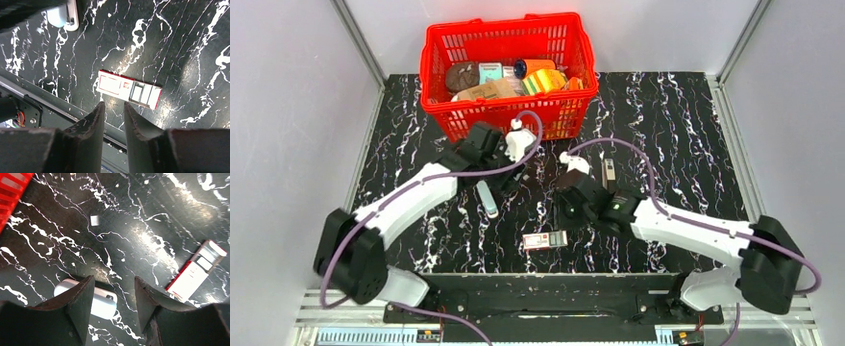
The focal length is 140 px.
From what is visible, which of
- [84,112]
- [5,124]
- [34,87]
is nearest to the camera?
[84,112]

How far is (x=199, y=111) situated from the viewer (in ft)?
0.716

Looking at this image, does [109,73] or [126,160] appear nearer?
[109,73]

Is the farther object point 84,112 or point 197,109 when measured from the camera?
point 84,112

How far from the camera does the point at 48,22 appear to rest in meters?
0.294

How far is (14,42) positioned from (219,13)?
1.379 feet

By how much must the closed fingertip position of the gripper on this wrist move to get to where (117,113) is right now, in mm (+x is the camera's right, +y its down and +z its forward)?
(4, 30, 126)

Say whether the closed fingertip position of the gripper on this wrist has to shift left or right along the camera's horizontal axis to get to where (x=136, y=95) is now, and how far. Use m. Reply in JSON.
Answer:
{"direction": "right", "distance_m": 0.037}

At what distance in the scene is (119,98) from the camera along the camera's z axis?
0.254 m

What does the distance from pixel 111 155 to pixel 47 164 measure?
0.982 feet

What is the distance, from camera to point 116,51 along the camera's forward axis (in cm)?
25.0

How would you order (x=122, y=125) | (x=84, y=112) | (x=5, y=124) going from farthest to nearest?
(x=5, y=124) > (x=84, y=112) > (x=122, y=125)

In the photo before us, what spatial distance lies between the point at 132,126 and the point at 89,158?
0.032 meters

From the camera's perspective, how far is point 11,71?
0.373m

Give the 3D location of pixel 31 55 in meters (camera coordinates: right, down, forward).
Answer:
(-0.204, -0.079, 0.333)

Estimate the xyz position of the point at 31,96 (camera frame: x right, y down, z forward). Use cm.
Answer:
(-22.7, 2.3, 37.3)

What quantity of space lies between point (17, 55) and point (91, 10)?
0.234 meters

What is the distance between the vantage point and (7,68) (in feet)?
1.237

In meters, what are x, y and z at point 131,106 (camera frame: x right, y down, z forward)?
(0.013, 0.017, 0.128)

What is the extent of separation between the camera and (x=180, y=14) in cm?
20.1

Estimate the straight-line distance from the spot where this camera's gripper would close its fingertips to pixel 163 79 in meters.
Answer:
0.117

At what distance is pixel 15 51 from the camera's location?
0.351 meters

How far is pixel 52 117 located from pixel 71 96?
3.62 inches

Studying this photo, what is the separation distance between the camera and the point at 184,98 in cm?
22.3

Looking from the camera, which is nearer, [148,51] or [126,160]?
[148,51]

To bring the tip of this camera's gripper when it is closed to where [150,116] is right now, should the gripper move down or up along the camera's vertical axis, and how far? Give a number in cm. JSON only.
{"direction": "down", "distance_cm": 3.1}

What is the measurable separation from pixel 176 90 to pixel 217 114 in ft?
0.222
